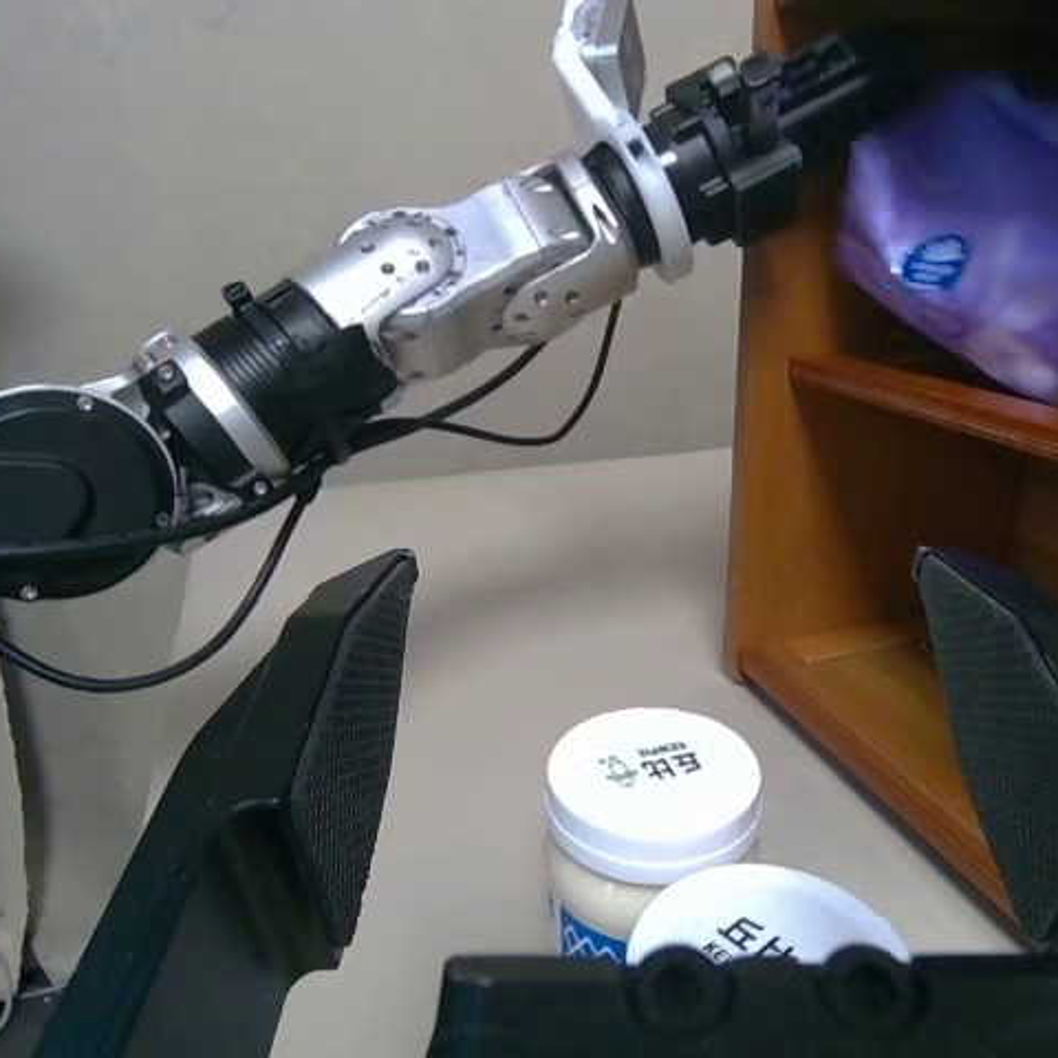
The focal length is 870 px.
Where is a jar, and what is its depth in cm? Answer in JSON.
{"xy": [649, 787], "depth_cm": 23.2}
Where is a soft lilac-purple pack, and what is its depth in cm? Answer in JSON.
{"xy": [1041, 232], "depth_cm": 27.5}
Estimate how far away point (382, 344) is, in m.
0.305
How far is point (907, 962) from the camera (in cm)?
6.2
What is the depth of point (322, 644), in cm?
8.3
